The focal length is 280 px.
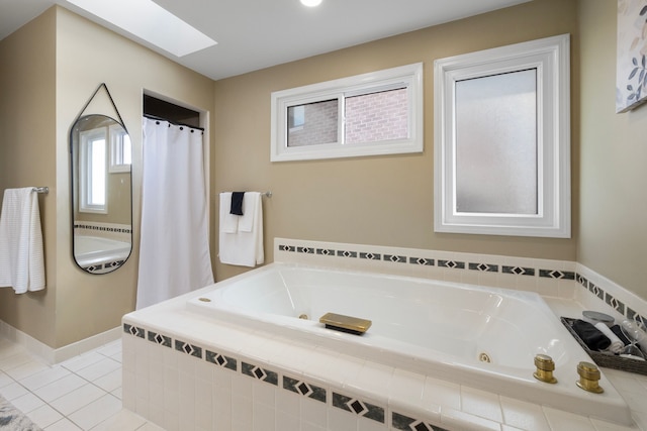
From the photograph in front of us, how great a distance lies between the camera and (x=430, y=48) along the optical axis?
206cm

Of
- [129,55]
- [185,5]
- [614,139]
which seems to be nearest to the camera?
[614,139]

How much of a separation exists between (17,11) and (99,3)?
54cm

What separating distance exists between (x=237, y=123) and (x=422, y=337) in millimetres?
2523

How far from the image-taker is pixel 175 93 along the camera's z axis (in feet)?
8.62

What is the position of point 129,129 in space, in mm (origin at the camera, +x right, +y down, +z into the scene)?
(-1572, -698, 2311)

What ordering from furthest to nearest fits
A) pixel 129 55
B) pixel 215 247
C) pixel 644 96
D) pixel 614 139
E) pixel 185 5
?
pixel 215 247 → pixel 129 55 → pixel 185 5 → pixel 614 139 → pixel 644 96

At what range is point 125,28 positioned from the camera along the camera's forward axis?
2133mm

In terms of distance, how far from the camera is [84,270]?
6.73ft

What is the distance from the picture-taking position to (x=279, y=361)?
1.04m

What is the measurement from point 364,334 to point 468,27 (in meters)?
2.12

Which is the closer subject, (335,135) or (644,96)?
(644,96)

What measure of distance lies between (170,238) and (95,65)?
1.44m

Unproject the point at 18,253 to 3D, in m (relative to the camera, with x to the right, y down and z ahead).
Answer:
(-2.04, 0.26, 1.91)

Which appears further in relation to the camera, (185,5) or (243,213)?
(243,213)

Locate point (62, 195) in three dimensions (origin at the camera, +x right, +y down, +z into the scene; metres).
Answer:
(-1.77, -0.14, 1.93)

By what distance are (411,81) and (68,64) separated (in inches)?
94.1

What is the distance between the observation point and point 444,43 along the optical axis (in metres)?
2.02

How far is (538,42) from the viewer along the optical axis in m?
1.77

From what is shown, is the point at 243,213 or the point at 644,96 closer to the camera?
the point at 644,96

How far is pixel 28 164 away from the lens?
206 cm

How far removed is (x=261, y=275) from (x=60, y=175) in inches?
59.5

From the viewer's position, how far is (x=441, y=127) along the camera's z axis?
6.64 ft
